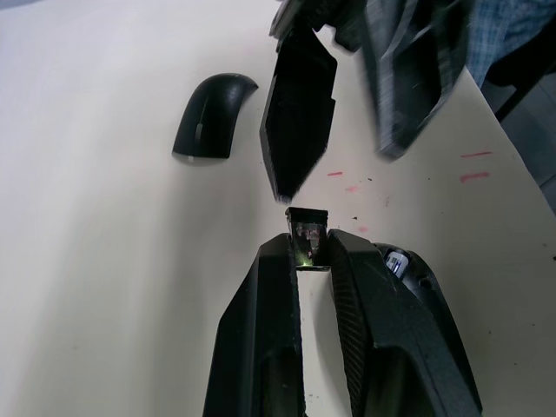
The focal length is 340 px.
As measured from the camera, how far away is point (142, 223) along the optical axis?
0.900ft

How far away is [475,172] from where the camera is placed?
0.244 m

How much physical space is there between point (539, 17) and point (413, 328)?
39.11 inches

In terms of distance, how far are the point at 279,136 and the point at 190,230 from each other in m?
0.146

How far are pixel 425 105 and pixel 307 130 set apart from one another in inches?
2.99

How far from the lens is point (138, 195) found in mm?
292

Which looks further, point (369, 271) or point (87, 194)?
point (87, 194)

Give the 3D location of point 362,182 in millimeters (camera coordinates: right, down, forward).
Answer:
(63, -19, 256)

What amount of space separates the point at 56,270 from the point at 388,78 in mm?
287

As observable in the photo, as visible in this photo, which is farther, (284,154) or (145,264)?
(145,264)

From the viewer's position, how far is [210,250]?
0.248m

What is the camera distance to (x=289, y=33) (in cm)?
14.4

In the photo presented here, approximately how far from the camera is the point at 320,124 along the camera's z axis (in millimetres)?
149

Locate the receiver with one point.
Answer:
(306, 241)

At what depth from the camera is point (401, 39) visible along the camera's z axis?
76 millimetres

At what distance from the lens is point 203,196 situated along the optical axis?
0.910 ft

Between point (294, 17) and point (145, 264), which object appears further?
point (145, 264)

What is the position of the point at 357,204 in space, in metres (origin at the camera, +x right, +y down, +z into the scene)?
(0.057, -0.002, 0.247)
